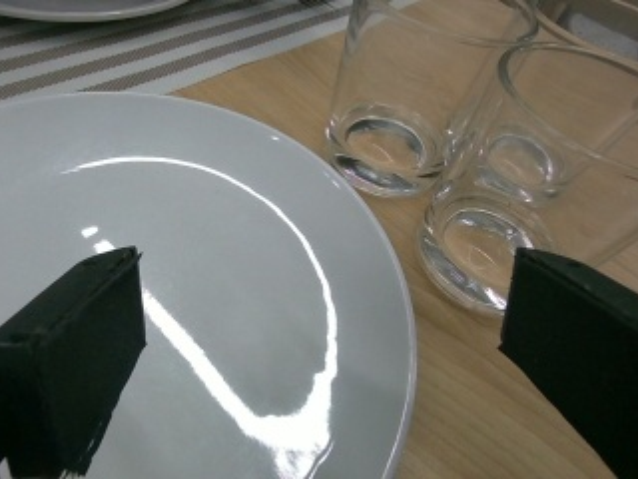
Input: farther from camera: pixel (491, 94) or pixel (583, 364)?
Output: Pixel (491, 94)
Input: what is distance of pixel (361, 62) to the camera
Use centimeters. No need to be exact.
Output: 18 centimetres
Input: Tell me the distance from the camera to pixel (439, 414). Use centimeters. No need to be exact.
Output: 16 centimetres
Input: Along the viewing direction, how far away is pixel (595, 284)? Use centimeters. No need to be exact.
Output: 8 centimetres
Input: i need the depth for pixel (581, 112)
Use centimeters. No need to be exact.
Output: 18 centimetres
Input: the depth at pixel (469, 156)? Use centimeters. No need to be exact.
Output: 16 centimetres
Input: How distant is pixel (595, 284) from pixel (491, 94)? Use centimeters. No need to be exact.
Output: 9 centimetres
